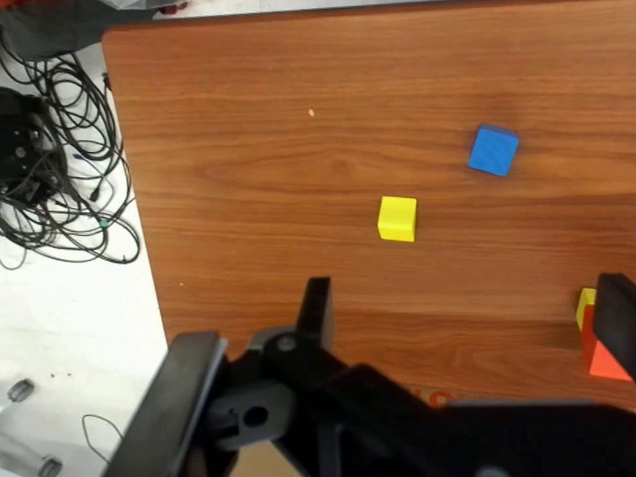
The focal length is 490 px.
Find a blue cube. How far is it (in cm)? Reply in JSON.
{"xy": [497, 141], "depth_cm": 36.2}
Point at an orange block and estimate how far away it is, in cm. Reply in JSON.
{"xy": [603, 365], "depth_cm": 34.6}
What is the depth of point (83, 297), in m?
1.60
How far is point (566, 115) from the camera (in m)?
0.38
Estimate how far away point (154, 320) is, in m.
1.57
